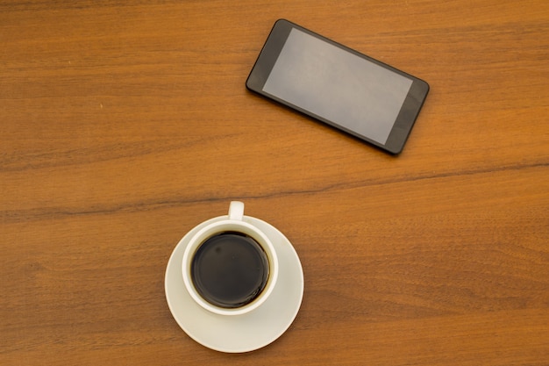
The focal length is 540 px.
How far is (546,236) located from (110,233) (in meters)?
0.42

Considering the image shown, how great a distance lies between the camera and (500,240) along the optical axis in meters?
0.52

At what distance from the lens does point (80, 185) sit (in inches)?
20.7

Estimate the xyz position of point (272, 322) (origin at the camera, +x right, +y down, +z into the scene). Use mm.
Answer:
(-2, 128, 492)

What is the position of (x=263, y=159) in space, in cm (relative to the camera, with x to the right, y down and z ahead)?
(-1, -2, 54)

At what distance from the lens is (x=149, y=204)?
1.71 feet

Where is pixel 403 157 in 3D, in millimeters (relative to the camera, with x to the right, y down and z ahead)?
(131, -26, 542)

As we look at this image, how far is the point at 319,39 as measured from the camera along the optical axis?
574mm

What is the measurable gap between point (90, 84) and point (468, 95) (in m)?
0.39

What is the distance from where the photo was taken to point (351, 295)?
51 centimetres

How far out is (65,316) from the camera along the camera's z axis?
497 mm

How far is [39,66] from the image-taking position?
56 cm

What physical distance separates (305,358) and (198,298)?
125 millimetres

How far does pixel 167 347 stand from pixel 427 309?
0.81 ft

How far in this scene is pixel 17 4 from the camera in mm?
571

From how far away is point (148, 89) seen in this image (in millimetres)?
558

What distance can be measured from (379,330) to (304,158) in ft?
0.59

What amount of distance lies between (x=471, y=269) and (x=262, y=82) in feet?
0.91
